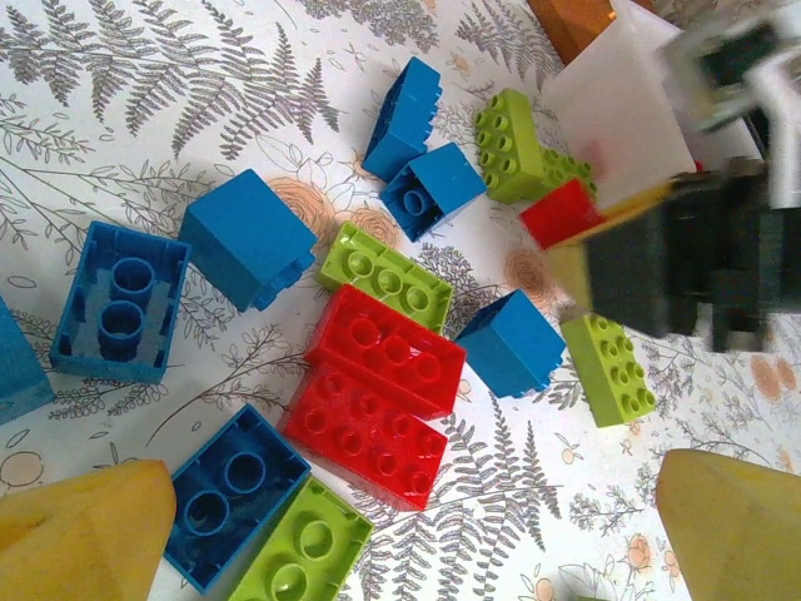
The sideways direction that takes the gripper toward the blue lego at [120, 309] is left.
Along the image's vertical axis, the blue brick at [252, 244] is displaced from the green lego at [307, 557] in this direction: up.
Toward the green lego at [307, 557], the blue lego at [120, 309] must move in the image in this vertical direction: down.
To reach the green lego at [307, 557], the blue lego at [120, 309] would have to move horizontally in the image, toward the right.
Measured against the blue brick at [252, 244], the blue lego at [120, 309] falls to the left in the image.
